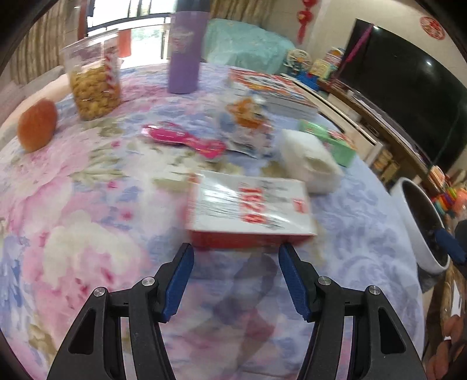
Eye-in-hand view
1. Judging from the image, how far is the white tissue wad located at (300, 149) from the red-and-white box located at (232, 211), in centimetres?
11.2
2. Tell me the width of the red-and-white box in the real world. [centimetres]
5.1
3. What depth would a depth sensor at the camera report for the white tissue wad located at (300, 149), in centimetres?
17.8
